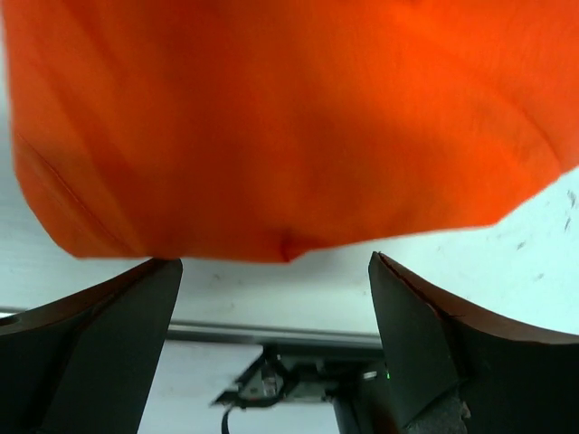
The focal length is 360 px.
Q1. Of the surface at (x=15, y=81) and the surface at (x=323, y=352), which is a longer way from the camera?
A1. The surface at (x=323, y=352) is the more distant one.

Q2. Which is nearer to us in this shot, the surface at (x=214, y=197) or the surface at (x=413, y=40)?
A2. Closer: the surface at (x=413, y=40)

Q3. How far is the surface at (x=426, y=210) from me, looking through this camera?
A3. 142 mm or so.

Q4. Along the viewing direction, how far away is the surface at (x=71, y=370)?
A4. Depth: 77 mm.

